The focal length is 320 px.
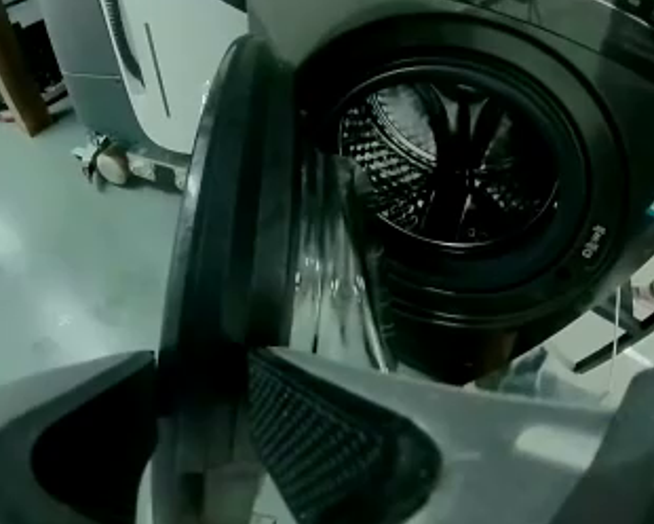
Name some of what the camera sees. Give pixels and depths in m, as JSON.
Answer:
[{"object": "open drum", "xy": [467, 157], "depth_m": 0.785}, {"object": "door", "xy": [226, 218], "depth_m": 0.099}]

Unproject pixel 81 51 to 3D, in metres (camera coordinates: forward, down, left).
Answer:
(0.498, -0.508, 0.562)

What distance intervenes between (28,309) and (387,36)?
100.5 cm

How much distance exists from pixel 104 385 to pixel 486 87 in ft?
1.26

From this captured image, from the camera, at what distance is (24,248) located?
70.3cm

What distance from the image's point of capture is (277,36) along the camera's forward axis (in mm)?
334

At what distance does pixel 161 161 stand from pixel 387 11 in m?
0.76

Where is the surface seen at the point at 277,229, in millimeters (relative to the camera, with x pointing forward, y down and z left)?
(112, -11, 17)

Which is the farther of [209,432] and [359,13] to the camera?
[359,13]

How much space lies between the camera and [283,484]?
0.10 m

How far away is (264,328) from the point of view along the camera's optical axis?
0.11 metres

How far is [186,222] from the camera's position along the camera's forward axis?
0.10m

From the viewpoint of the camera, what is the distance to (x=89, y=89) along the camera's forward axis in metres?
0.59

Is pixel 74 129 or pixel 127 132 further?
pixel 74 129

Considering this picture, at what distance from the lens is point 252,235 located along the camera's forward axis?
0.10 meters

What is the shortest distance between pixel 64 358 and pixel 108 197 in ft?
1.80

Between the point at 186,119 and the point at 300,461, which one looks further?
the point at 186,119

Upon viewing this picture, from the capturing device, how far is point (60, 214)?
791 mm
